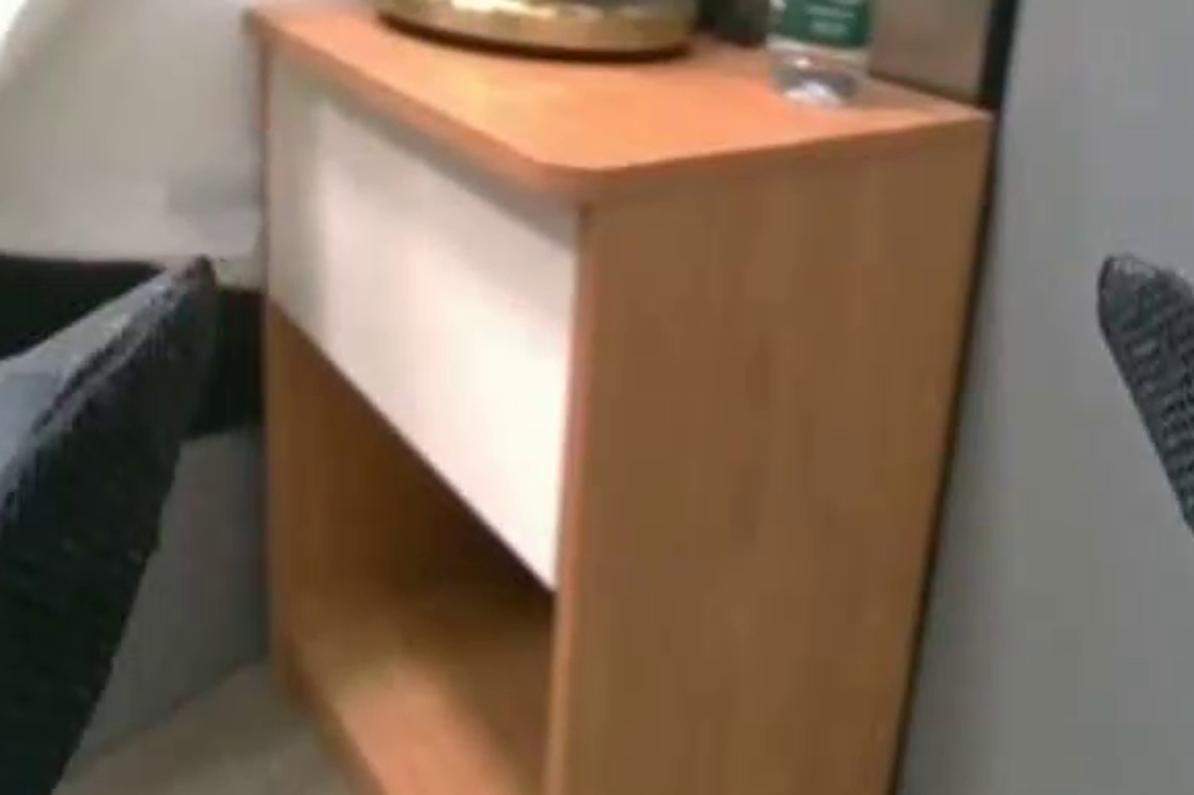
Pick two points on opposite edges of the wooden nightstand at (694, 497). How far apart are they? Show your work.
Physical size ≈ 52.0 cm
Edges: (266, 453), (934, 523)
Size in pixels = √((934 - 266)² + (523 - 453)²) = 672 px
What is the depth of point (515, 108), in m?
0.537
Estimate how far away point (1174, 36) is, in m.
0.545
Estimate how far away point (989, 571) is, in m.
0.669
